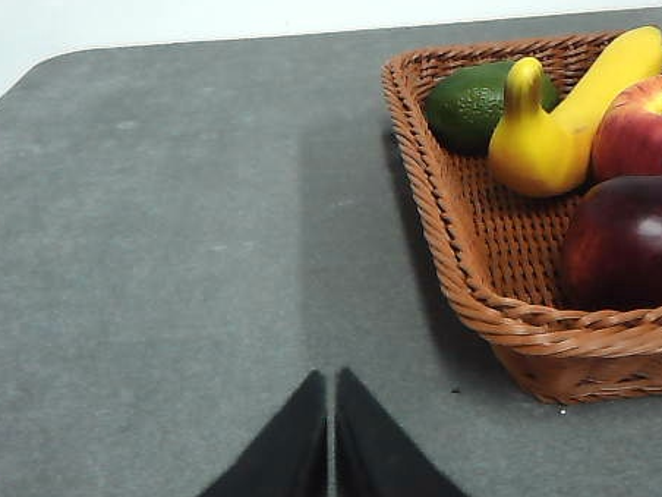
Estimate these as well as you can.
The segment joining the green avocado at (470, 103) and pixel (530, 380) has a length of one hundred ninety-eight millimetres.
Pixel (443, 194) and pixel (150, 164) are two hundred fifty-three millimetres apart.
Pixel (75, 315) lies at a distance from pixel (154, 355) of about fifty-six millimetres.
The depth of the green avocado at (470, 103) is four hundred one millimetres.
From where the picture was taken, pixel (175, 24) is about six hundred eighty-seven millimetres away.
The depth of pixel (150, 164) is four hundred sixty-seven millimetres.
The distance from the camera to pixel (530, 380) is two hundred fifty-nine millimetres.
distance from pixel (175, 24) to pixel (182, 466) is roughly five hundred forty-five millimetres
